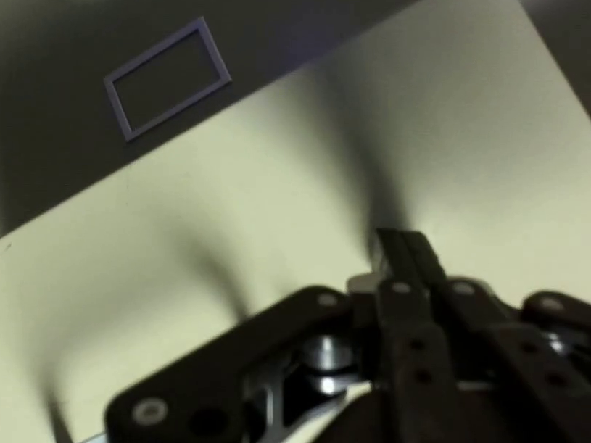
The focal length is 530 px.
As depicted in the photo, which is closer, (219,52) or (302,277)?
(302,277)

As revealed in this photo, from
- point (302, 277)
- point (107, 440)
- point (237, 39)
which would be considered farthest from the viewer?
point (237, 39)

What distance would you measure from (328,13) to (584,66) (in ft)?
1.763

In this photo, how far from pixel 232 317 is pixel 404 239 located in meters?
0.091

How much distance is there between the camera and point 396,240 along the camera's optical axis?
0.156m

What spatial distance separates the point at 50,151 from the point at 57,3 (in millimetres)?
112

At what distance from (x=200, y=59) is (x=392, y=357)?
311 mm

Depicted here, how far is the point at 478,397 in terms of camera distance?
93 millimetres

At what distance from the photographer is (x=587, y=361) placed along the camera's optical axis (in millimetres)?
112

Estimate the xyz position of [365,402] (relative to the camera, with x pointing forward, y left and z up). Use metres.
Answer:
(0.092, -0.012, -0.031)

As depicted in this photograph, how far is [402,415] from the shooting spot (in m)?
0.076

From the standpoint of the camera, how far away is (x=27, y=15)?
0.408 m

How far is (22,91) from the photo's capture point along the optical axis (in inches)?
16.02

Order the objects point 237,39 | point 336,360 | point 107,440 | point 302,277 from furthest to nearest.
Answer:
1. point 237,39
2. point 302,277
3. point 336,360
4. point 107,440

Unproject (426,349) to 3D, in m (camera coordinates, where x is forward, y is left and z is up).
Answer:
(0.096, -0.024, -0.023)

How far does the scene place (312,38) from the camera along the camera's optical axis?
0.341 meters

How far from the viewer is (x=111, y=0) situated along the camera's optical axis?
1.266 feet

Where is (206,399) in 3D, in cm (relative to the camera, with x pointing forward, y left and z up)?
(8.9, 1.5, -3.0)

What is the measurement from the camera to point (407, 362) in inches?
3.62

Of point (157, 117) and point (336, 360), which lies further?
point (157, 117)

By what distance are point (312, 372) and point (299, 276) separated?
92 mm

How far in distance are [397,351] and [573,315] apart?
4.7 centimetres

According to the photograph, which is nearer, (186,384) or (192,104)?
(186,384)
